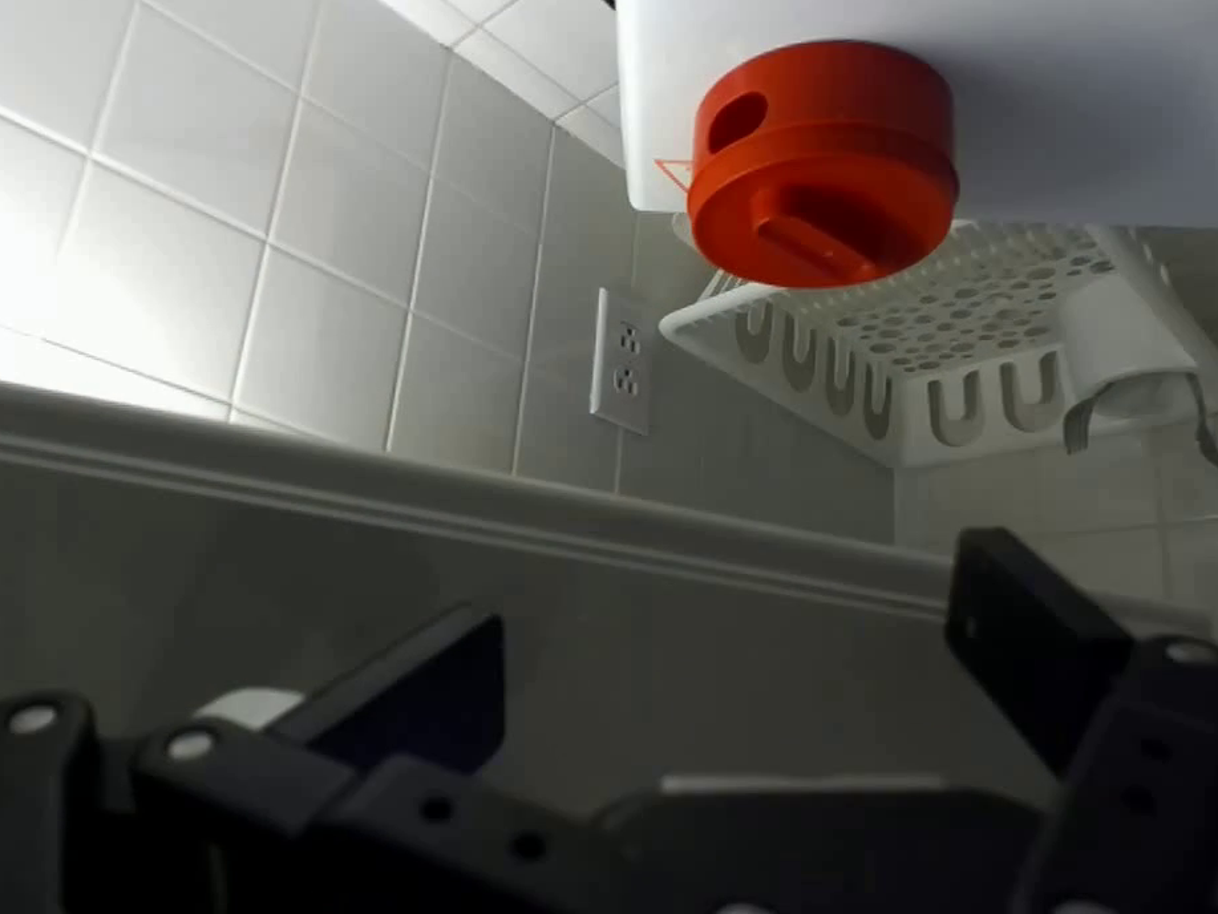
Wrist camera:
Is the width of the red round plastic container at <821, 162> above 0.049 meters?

yes

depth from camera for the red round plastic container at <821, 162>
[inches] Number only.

16.1

